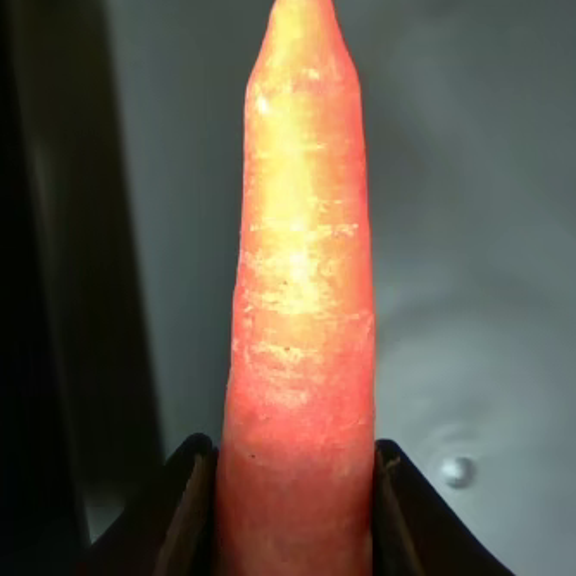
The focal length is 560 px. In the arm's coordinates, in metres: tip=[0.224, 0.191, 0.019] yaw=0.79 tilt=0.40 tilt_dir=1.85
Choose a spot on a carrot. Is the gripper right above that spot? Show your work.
Carrot: pixel (295, 463)
Where the gripper would land: (286, 465)
Gap right in the image ≈ -0.001 m
Gap up in the image ≈ 0.008 m
Image right, in the arm's axes = (cos(yaw), sin(yaw)) = (cos(0.79), sin(0.79)) = (0.704, 0.710)
Image up, in the arm's axes = (-sin(yaw), cos(yaw)) = (-0.710, 0.704)
Move = gap right · image right + gap up · image up = -0.001 · (0.704, 0.710) + 0.008 · (-0.710, 0.704) = (-0.006, 0.005) m
Goal = tip + move = (0.224, 0.191) + (-0.006, 0.005) = (0.218, 0.196) m
Distance to move = √((-0.006)² + 0.005²) = 0.008 m
Lined up (within 0.02 m)? 0.008 < 0.02, so yes
